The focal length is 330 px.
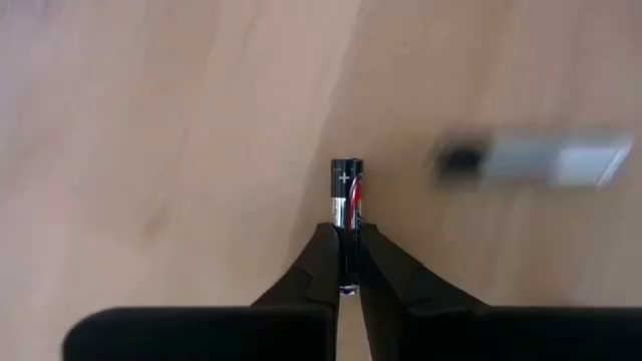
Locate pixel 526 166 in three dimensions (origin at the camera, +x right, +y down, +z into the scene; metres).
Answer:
(0.063, -0.005, 0.100)

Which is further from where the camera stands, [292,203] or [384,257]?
[292,203]

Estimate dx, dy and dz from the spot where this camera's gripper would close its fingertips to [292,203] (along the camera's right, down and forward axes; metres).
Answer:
(-0.021, -0.013, 0.000)

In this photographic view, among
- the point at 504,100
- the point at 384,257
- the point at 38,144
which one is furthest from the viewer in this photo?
the point at 38,144

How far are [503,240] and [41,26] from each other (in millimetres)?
179

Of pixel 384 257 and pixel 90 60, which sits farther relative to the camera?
pixel 90 60

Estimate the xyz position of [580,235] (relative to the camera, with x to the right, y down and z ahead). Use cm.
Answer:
(7.9, 1.6, 9.9)

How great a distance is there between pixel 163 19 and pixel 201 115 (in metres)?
0.037

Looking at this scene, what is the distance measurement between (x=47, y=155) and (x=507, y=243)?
0.544ft

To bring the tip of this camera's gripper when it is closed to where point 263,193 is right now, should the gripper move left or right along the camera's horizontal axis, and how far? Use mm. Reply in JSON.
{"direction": "left", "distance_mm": 31}

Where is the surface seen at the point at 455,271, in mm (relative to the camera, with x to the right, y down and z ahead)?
(42, 28, 104)

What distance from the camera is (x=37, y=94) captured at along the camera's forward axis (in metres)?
0.121

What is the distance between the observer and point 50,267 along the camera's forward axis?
4.85 inches

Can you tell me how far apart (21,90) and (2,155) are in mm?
26

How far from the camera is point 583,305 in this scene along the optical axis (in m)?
0.099

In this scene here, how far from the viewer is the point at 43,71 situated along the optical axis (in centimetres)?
12.0

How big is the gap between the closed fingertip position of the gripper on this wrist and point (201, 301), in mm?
59

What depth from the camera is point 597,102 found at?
0.317 ft

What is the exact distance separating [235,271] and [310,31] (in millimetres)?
85

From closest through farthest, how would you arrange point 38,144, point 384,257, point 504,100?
point 384,257 < point 504,100 < point 38,144

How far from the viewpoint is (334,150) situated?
0.352ft

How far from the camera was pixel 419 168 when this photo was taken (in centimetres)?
10.4

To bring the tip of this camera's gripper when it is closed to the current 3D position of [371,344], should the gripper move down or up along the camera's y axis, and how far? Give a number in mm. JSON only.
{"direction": "down", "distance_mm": 23}

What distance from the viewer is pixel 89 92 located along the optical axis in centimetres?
11.8

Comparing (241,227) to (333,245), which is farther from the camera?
(241,227)

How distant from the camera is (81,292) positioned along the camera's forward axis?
4.80 inches

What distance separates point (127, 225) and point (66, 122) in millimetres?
45
